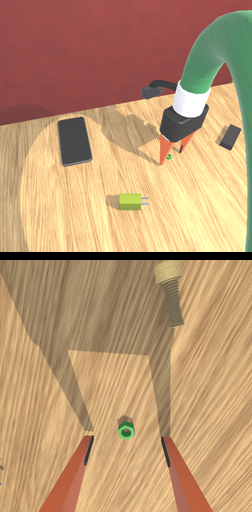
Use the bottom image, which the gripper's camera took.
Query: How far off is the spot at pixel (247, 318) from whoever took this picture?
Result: Estimated at 11.7 centimeters.
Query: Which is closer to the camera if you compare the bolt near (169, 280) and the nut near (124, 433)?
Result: Should be the bolt.
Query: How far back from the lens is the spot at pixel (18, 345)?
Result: Looks like 13.5 centimeters.
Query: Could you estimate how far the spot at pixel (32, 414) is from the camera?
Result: Maybe 15.7 centimeters.
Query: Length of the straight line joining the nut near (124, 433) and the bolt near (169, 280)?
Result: I get 11.9 centimeters.
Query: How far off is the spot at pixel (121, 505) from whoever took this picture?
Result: That's 19.2 centimeters.
